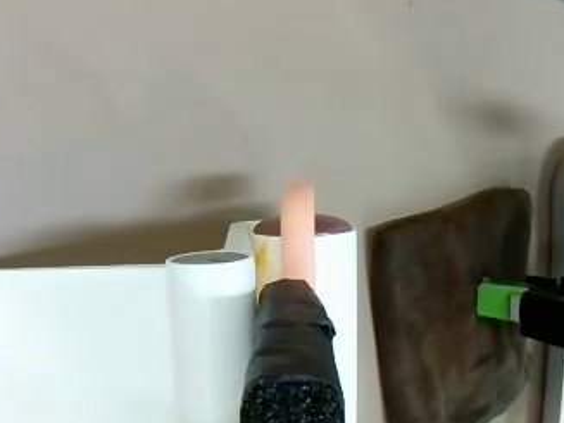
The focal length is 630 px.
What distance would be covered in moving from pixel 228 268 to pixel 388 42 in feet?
0.73

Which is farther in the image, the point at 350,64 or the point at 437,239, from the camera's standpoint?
the point at 437,239

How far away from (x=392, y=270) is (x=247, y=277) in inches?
7.16

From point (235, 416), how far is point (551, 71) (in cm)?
42.3

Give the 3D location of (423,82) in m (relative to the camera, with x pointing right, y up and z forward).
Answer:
(0.084, 0.079, 0.366)

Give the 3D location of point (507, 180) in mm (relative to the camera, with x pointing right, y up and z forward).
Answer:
(163, 25, 434)

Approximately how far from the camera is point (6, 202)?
213 mm

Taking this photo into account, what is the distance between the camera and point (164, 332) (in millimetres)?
186

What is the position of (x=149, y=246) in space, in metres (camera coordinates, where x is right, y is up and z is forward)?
(-0.054, -0.014, 0.252)

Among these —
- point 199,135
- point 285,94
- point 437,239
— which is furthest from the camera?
point 437,239

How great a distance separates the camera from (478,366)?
0.40m

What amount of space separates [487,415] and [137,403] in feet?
1.01

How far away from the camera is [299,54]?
11.89 inches

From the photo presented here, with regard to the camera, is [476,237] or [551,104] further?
[551,104]

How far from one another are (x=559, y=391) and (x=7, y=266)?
44.0 centimetres

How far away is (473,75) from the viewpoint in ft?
1.32

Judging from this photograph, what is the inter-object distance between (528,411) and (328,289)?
339 millimetres

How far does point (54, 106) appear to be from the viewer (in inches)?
8.81

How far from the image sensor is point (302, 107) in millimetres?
304

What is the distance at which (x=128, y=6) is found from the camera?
242mm

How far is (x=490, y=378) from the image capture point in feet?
1.35

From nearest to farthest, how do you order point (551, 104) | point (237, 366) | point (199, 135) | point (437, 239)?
1. point (237, 366)
2. point (199, 135)
3. point (437, 239)
4. point (551, 104)

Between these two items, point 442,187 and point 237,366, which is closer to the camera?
point 237,366
